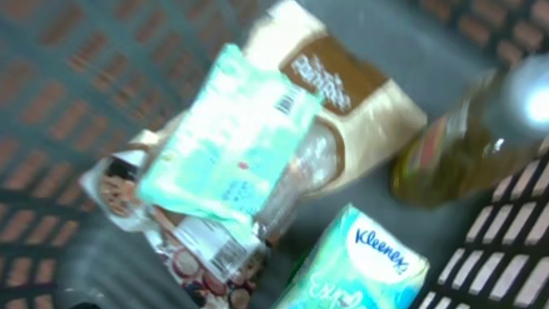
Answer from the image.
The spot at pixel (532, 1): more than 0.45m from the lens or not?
No
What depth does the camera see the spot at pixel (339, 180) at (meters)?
0.300m, roughly.
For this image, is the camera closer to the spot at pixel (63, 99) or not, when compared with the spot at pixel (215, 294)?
Yes
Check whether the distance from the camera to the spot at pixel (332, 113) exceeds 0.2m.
Yes
